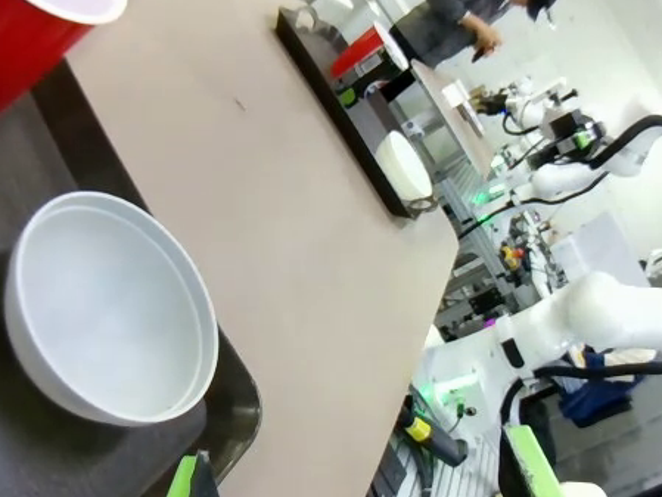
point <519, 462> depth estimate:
11 cm.
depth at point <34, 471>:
19 cm.
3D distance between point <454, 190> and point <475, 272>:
44 cm.
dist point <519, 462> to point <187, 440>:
22 cm.
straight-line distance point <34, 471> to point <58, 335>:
7 cm.
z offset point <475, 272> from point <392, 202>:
196 cm.
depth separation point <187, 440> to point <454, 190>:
240 cm.
